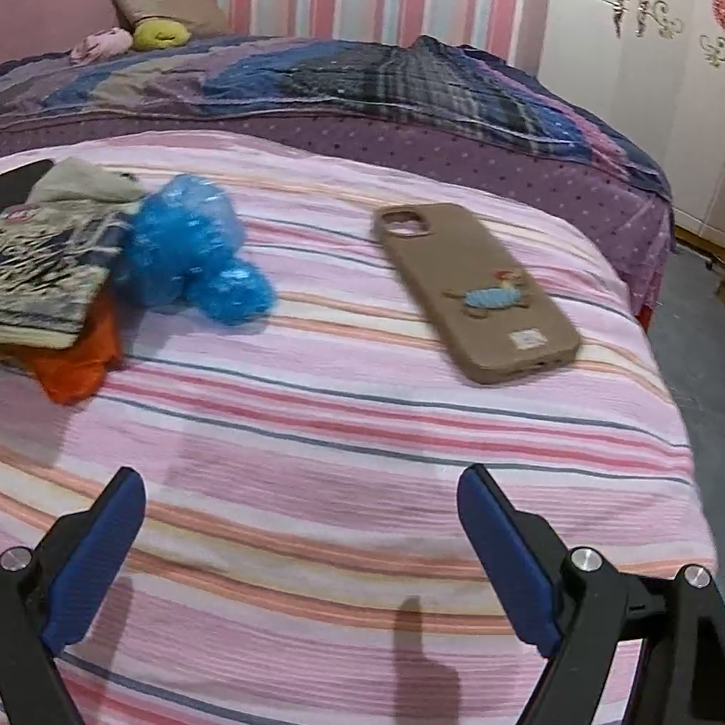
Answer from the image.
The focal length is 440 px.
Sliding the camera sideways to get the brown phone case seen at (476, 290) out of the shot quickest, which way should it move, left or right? left
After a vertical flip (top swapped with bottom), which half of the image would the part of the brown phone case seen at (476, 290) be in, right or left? right
